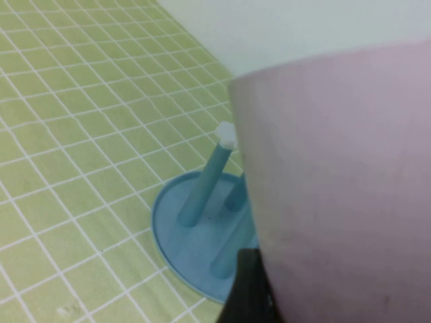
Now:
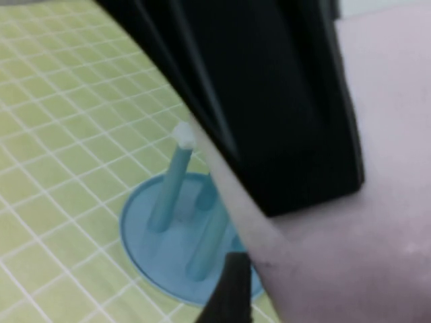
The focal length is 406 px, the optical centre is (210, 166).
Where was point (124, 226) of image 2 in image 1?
[155, 217]
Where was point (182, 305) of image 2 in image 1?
[205, 299]
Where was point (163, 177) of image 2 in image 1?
[198, 174]
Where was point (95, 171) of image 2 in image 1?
[132, 161]
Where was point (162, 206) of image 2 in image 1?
[195, 201]
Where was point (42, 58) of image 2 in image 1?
[89, 47]
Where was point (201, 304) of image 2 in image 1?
[222, 301]
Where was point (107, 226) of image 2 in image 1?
[139, 215]
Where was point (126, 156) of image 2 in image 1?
[162, 150]
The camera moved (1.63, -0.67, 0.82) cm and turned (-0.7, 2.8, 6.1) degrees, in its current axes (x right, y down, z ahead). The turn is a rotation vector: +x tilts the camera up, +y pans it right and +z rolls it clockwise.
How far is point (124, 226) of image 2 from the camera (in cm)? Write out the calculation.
Match in image 1: (155, 217)
Lens distortion: small
Corrected for the turn = (155, 217) rotated by (0.7, -2.8, -6.1) degrees = (140, 219)
Disparity in x = 140 − 124 = 16 px
Pixels from centre = 140 − 210 = -70 px
Depth = (focal length × move right − pixels from centre × move ahead) ÷ disparity = (406 × 1.63 − (-70) × 0.82) ÷ 16 = (661.78 − (-57.4)) ÷ 16 = 719.18 ÷ 16 = 44.9 cm
